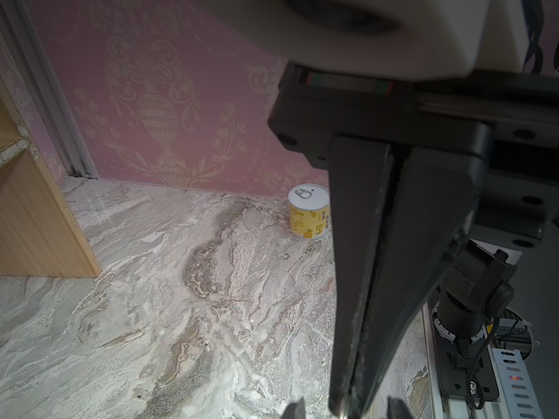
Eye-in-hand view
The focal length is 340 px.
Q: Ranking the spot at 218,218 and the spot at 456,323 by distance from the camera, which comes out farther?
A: spot at 218,218
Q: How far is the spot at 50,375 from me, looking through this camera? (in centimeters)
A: 45.2
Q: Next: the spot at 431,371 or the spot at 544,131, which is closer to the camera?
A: spot at 544,131
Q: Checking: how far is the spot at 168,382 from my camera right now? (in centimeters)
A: 42.6
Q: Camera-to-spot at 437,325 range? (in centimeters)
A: 42.6
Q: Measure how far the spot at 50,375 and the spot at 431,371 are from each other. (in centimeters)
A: 46.1
